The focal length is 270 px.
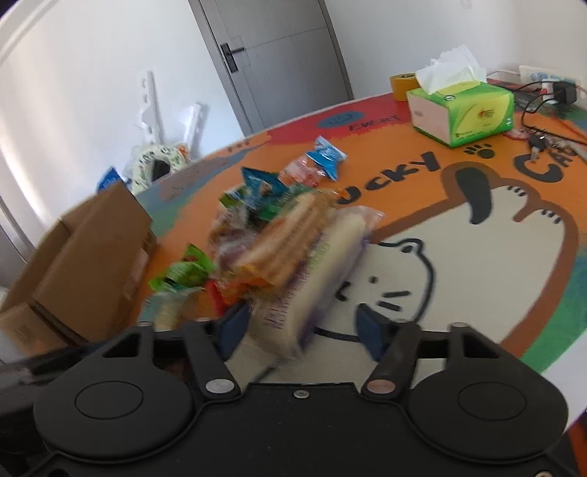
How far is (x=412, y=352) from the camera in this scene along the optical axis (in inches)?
2.82

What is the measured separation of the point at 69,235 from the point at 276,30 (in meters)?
1.778

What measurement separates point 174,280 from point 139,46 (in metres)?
1.938

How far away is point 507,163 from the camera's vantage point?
0.735 ft

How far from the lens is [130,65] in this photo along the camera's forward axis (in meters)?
1.284

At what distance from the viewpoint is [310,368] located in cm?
14.6

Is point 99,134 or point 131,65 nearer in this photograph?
point 131,65

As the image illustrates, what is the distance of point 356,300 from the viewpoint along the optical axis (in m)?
0.172

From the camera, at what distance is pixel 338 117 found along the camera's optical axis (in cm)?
47.7

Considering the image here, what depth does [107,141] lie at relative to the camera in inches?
60.57

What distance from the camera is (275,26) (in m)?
1.380

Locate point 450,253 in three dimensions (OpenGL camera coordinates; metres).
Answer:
(0.104, -0.007, -0.172)

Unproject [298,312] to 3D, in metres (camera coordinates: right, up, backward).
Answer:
(-0.001, -0.037, -0.147)

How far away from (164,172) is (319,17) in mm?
1477

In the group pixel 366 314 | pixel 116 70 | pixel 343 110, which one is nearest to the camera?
pixel 366 314

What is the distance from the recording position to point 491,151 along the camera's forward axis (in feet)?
0.813

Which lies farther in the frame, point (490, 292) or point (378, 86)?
point (378, 86)

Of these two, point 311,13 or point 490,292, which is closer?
point 490,292

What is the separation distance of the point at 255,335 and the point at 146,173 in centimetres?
169.5

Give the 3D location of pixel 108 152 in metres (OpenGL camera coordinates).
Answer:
(-1.439, 0.677, -1.590)

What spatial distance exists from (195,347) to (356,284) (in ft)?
0.418

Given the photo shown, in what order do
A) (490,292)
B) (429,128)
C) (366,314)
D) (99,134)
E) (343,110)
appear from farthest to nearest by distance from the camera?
(99,134) → (343,110) → (429,128) → (490,292) → (366,314)

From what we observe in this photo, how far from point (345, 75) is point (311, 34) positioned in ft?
1.253
